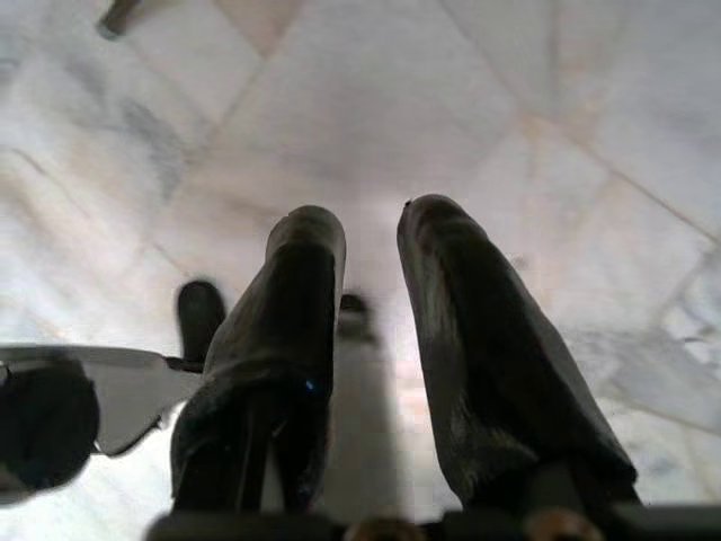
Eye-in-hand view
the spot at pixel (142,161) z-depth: 64.5 centimeters
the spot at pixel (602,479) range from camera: 7.1 centimeters
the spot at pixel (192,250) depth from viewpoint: 64.8 centimeters
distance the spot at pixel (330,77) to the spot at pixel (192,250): 30.5 centimeters
